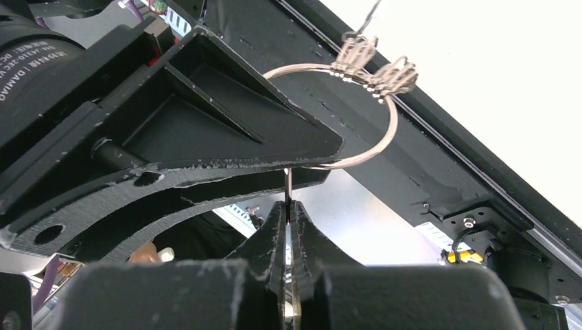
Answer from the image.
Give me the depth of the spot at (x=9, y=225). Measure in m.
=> 0.089 metres
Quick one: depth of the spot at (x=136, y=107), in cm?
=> 11.2 centimetres
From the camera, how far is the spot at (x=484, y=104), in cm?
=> 28.2 centimetres
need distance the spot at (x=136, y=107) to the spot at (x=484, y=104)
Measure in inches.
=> 11.8 inches
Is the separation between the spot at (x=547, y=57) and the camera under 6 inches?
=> no
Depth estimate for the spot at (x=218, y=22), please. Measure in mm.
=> 361 millimetres
